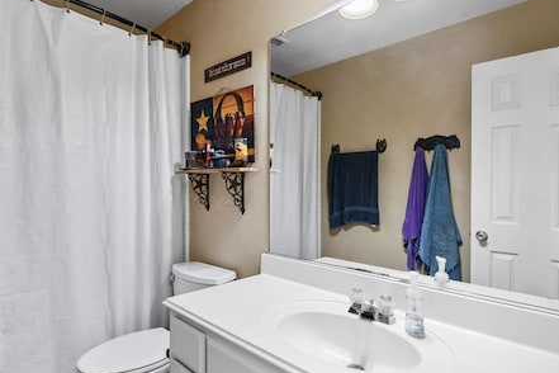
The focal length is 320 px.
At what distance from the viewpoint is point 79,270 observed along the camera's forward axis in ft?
5.33

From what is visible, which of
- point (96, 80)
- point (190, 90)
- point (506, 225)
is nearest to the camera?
point (506, 225)

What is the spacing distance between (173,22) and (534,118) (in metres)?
2.14

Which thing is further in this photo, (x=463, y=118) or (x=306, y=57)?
(x=306, y=57)

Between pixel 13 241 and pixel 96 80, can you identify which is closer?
pixel 13 241

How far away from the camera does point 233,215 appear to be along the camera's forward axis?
1.78m

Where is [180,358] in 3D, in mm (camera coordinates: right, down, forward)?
(-353, 606, 1120)

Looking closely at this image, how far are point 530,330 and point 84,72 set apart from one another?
2.11 metres

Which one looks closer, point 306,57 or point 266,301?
point 266,301

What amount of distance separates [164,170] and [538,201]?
1.78 meters

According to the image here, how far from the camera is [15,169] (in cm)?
143

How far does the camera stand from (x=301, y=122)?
1.52m

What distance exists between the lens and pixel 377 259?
1.24 m

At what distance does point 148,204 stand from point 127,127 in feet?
1.52

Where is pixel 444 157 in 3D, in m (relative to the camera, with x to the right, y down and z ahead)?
(0.53, -0.09, 1.08)

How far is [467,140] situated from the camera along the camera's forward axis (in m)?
1.04

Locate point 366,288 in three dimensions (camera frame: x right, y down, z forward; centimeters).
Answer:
(32, 38, 121)

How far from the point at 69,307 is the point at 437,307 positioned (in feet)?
5.50

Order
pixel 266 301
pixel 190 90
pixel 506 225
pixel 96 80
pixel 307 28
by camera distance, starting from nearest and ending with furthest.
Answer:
pixel 506 225, pixel 266 301, pixel 307 28, pixel 96 80, pixel 190 90

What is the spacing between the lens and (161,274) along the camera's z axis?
6.43 ft

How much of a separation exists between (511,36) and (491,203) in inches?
19.0

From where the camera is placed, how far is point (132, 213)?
183cm

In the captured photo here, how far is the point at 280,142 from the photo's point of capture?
5.17 ft
